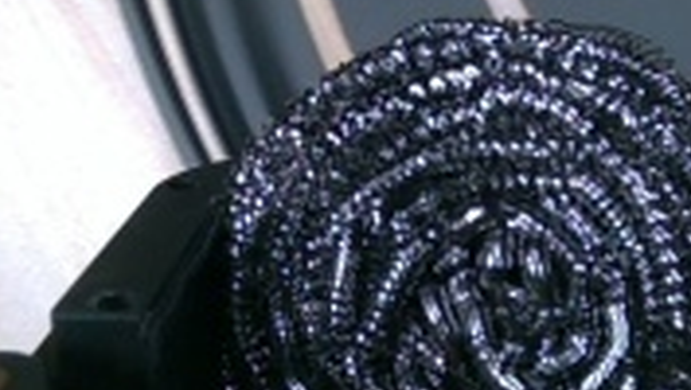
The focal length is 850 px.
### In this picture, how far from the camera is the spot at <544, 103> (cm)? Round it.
Roughly 8 cm.

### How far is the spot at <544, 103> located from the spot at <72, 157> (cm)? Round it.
Roughly 15 cm.

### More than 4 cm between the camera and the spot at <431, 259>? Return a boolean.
True

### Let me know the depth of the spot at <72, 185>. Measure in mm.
Roughly 206 mm.

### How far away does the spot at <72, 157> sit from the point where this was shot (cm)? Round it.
Roughly 21 cm.

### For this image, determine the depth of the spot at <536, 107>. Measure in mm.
Roughly 76 mm.

